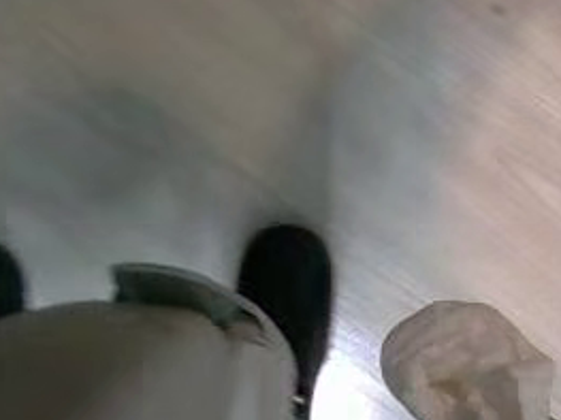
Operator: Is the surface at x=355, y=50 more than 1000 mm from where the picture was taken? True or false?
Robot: False
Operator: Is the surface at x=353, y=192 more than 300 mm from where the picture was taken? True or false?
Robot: True
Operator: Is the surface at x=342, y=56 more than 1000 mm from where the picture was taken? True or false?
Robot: False
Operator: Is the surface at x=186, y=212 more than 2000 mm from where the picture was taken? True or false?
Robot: False
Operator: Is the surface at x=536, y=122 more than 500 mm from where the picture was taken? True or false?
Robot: True
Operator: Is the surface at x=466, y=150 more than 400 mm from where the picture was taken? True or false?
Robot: True
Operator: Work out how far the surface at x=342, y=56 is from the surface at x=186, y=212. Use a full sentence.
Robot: As the crow flies, the surface at x=342, y=56 to the surface at x=186, y=212 is 156 mm.
